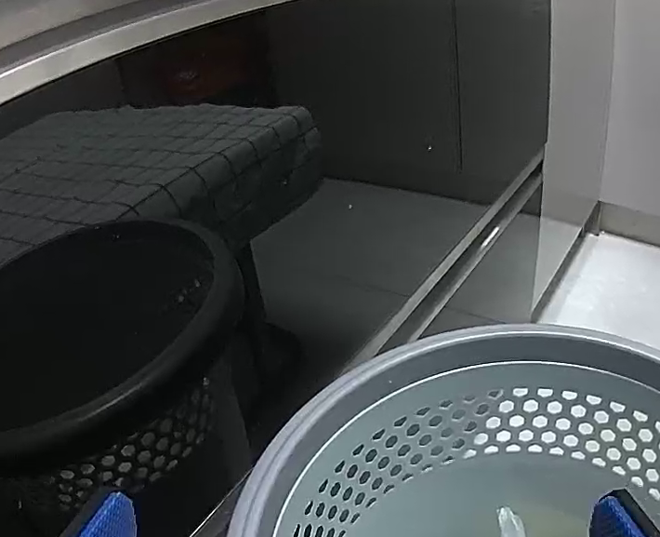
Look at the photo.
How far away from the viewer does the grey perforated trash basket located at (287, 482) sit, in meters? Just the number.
0.239
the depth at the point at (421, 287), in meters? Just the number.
0.467
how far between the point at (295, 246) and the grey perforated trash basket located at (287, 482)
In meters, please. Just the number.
0.135
